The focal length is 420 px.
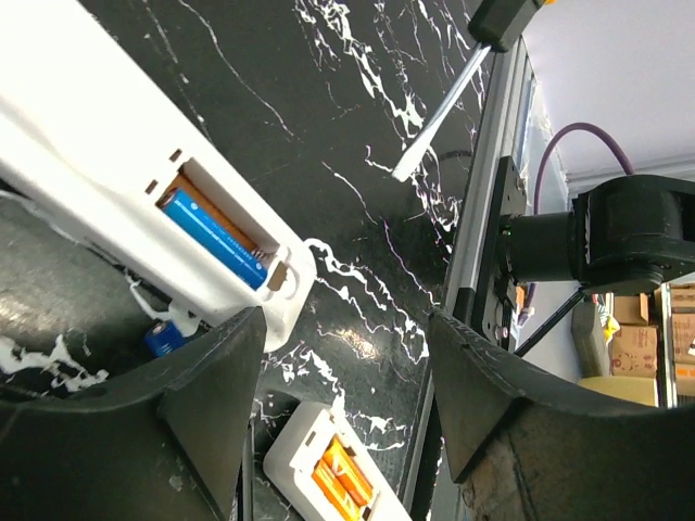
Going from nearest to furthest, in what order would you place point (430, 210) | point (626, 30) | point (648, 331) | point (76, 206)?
point (76, 206)
point (430, 210)
point (626, 30)
point (648, 331)

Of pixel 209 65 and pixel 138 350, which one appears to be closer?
pixel 138 350

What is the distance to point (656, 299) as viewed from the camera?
11.534 ft

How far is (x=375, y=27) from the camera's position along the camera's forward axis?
0.261m

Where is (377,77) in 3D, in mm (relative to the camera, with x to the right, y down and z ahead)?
(17, -116, 260)

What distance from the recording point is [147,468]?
0.215ft

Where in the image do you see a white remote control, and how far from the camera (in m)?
[131,195], 0.115 m

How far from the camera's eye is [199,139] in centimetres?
13.6

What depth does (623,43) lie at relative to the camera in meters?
0.514

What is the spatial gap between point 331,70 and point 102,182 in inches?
6.00

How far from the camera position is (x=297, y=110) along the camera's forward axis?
7.94 inches

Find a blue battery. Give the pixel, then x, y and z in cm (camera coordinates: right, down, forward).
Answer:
(212, 233), at (-4.4, -1.0, 13.6)

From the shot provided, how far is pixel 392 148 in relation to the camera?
0.270 metres

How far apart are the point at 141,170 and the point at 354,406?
0.159 metres

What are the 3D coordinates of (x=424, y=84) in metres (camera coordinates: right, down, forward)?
(0.055, -0.133, 0.311)

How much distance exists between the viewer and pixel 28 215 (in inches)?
4.52

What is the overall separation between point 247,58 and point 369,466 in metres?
0.191

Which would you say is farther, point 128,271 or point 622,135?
point 622,135

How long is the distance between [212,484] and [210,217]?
0.078 meters
